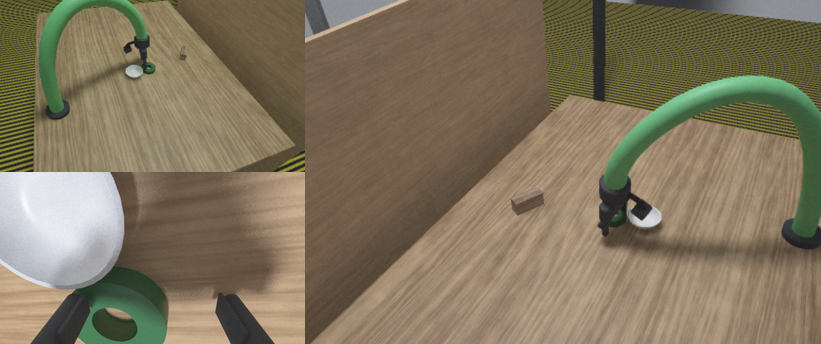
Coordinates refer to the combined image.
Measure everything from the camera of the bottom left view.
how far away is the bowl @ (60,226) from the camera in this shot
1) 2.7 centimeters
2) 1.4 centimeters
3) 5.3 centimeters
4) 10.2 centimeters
4
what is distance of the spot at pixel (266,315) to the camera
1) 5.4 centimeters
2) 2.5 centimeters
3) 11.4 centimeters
3
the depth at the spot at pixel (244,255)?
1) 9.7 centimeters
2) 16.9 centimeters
1
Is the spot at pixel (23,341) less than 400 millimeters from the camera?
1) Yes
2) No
1
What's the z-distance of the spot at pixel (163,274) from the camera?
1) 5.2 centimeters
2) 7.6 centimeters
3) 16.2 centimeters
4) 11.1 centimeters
4
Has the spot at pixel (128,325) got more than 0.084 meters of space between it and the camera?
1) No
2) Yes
2
